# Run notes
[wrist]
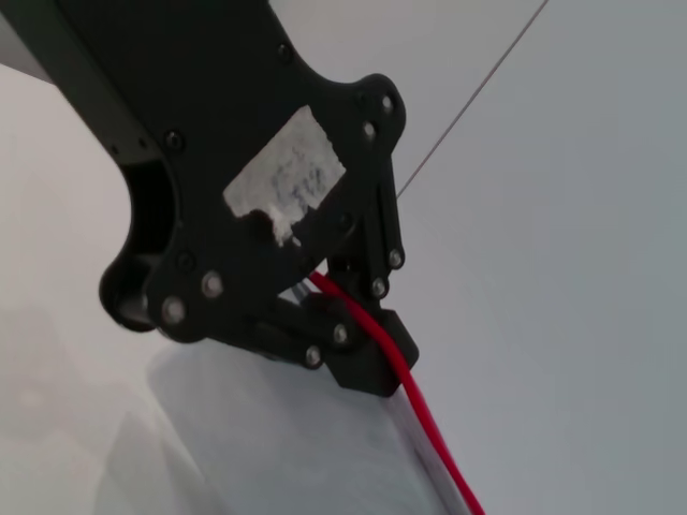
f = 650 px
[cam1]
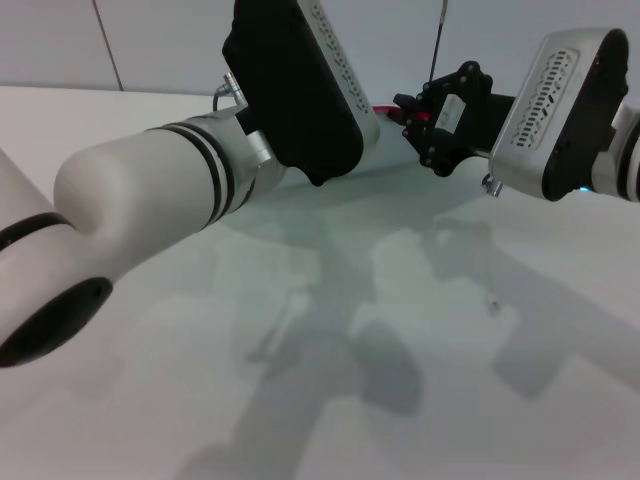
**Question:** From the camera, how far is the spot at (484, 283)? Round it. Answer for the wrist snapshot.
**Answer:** 17 inches

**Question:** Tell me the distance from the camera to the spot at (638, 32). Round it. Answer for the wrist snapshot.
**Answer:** 15 inches

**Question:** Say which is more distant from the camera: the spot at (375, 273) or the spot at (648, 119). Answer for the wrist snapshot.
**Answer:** the spot at (648, 119)

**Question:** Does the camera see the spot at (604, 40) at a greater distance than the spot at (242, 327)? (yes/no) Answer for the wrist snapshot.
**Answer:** yes

